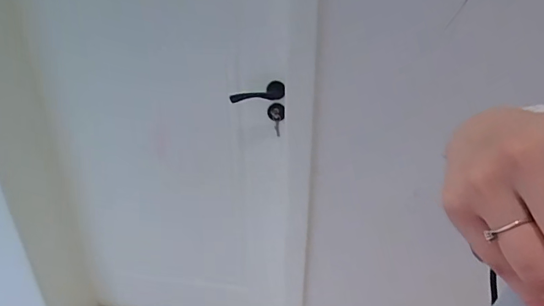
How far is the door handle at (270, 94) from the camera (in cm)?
91.0
